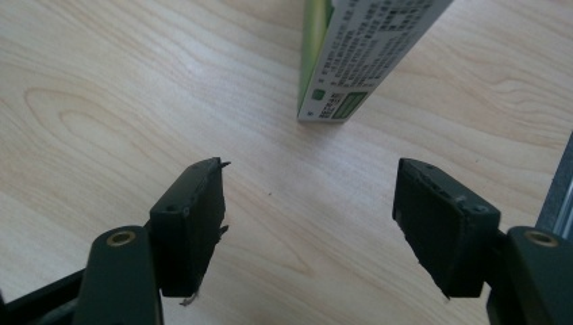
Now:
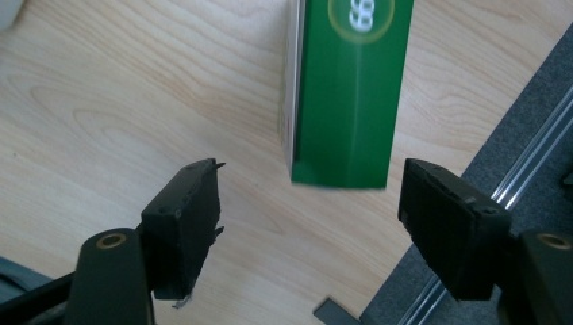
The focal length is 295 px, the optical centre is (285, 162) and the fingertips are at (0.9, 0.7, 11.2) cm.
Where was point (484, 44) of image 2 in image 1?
[532, 23]
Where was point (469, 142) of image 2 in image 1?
[549, 137]
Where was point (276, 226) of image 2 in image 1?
[297, 259]
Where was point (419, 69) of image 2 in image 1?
[464, 50]
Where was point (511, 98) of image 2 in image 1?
out of view
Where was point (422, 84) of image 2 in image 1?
[472, 67]
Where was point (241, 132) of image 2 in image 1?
[250, 120]
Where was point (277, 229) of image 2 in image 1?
[299, 264]
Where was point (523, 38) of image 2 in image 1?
out of view
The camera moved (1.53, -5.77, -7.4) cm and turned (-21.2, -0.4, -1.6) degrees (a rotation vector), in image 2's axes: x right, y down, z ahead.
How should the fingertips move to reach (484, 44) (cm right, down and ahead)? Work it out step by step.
Same point in image 1: (532, 23)
Lens distortion: small
With the camera's turn undone = (532, 23) rotated by (21.2, 0.4, 1.6) degrees = (619, -139)
Disparity in y = -139 - 44 = -183 px
Pixels from centre = -139 - 162 = -301 px
Depth = (focal length · move down - pixels from centre · move ahead) / disparity = (295 · (-5.77) - (-301) · (-7.4)) / (-183) = (-1702.15 - 2227.4) / (-183) = -3929.55 / (-183) = 21.5 cm
Right of the camera = (x - centre x) · depth / focal length = (484 - 285) · 21.5 / 295 = 14.5 cm
Down from the camera = (y - centre y) · depth / focal length = (44 - 162) · 21.5 / 295 = -8.6 cm
From the fingertips = (right, down, depth) - fingertips = (14.5, -8.6, 21.5) - (0.9, 0.7, 11.2) = (13.6, -9.3, 10.3) cm
Is that point where the fingertips would close? no
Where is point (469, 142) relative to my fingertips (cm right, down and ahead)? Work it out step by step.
Same point in image 1: (549, 137)
Lens distortion: small
With the camera's turn undone = (549, 137) rotated by (21.2, 0.4, 1.6) degrees = (583, 26)
Disparity in y = 26 - 142 = -116 px
Pixels from centre = 26 - 162 = -136 px
Depth = (focal length · move down - pixels from centre · move ahead) / disparity = (295 · (-5.77) - (-136) · (-7.4)) / (-116) = (-1702.15 - 1006.4) / (-116) = -2708.55 / (-116) = 23.3 cm
Right of the camera = (x - centre x) · depth / focal length = (469 - 285) · 23.3 / 295 = 14.5 cm
Down from the camera = (y - centre y) · depth / focal length = (142 - 162) · 23.3 / 295 = -1.6 cm
From the fingertips = (right, down, depth) - fingertips = (14.5, -1.6, 23.3) - (0.9, 0.7, 11.2) = (13.6, -2.3, 12.1) cm
Is that point where the fingertips would close? no
